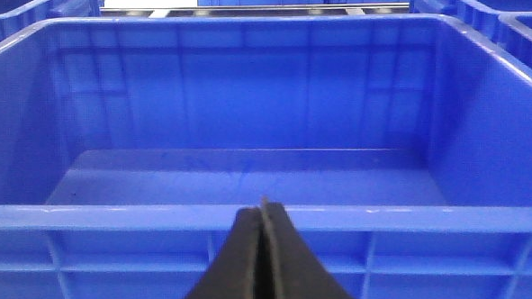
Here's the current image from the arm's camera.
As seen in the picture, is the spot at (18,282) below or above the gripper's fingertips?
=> Below
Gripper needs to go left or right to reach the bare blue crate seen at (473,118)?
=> Right
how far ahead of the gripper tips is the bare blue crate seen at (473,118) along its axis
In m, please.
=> Approximately 0.263 m
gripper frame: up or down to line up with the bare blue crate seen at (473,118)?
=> Down
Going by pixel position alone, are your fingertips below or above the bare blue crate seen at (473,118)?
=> Below
